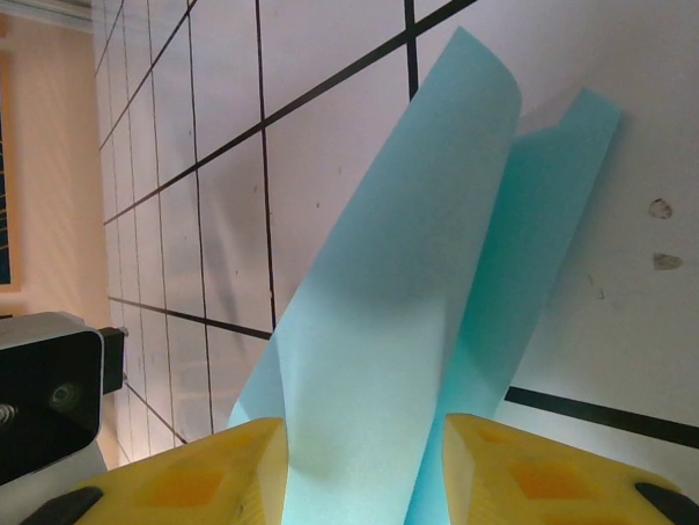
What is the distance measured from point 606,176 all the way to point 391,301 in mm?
50

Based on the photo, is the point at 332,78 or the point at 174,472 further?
the point at 332,78

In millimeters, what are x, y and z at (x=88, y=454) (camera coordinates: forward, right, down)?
(152, -88, 65)

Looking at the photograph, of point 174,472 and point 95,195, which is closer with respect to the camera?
point 174,472

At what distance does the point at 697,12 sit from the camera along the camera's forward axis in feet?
0.26

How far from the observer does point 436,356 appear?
0.09 m

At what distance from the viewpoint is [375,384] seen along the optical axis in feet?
0.29

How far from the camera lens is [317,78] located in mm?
175

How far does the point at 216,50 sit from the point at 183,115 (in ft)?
0.23

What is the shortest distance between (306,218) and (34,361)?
0.339 ft

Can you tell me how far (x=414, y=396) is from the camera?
89mm

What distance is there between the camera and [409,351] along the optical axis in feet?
0.28

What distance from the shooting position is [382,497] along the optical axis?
0.10 metres

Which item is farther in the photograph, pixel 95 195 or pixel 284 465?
pixel 95 195

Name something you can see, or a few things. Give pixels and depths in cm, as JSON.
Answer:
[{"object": "paper", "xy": [376, 336], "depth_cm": 8.8}]

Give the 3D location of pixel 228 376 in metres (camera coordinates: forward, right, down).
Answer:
(0.267, -0.071, 0.067)

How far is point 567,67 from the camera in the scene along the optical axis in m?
0.10
